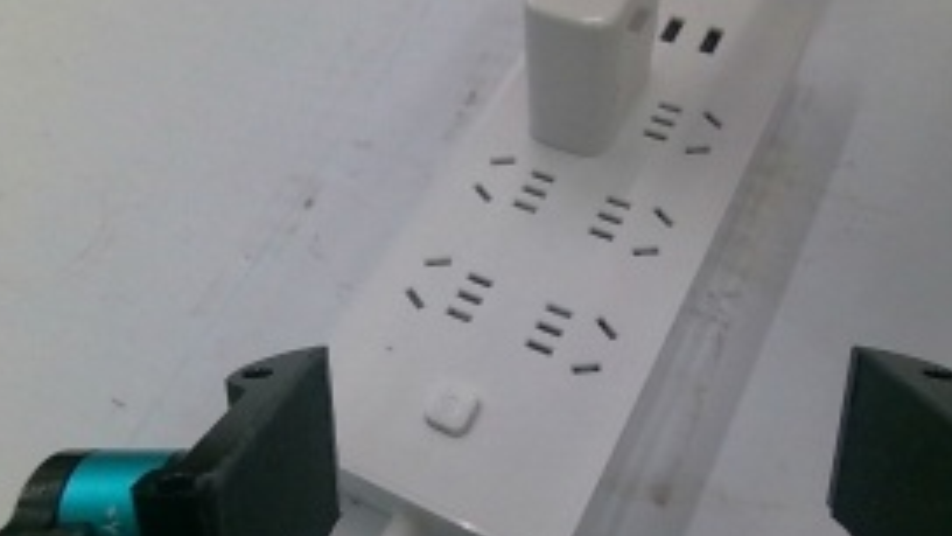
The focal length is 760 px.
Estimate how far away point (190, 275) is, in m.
0.26
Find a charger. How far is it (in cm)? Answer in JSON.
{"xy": [586, 57], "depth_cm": 20.8}
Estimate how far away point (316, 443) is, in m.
0.10
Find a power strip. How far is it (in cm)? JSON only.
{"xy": [572, 268], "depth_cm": 21.8}
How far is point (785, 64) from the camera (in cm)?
25.2
